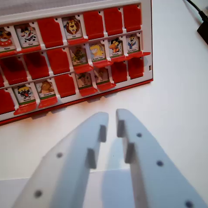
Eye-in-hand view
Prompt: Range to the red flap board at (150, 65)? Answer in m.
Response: ~0.27m

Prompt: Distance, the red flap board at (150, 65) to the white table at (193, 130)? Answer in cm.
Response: ~13cm

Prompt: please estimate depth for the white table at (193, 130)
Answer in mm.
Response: ~258mm

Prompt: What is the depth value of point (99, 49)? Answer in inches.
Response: ~9in

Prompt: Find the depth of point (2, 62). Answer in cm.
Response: ~20cm

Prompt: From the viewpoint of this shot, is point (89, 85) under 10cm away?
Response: no

